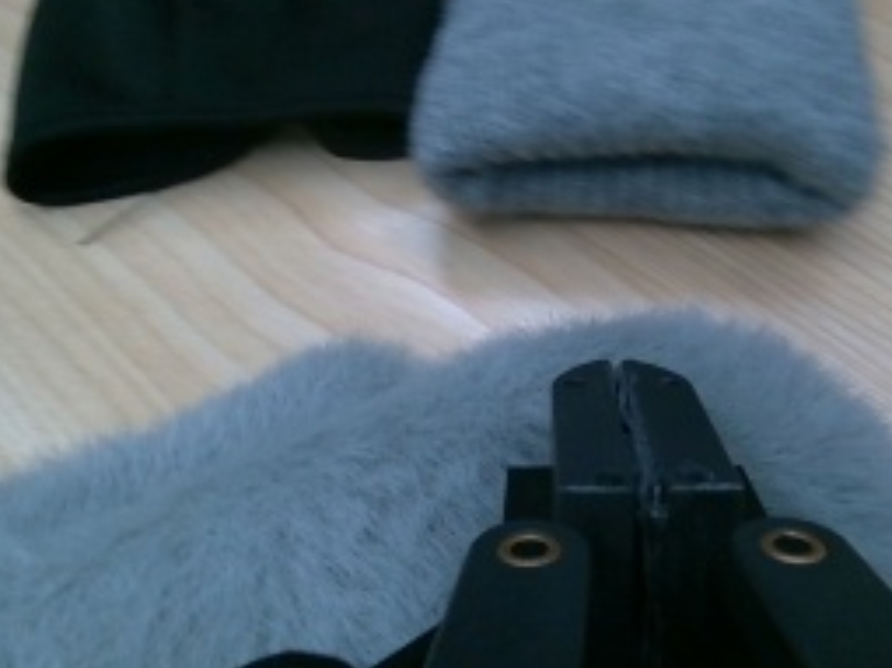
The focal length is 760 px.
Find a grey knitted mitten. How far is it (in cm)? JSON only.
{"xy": [648, 82], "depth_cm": 12.9}
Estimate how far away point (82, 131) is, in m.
0.147
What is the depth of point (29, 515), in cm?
11.1
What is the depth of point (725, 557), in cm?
7.0
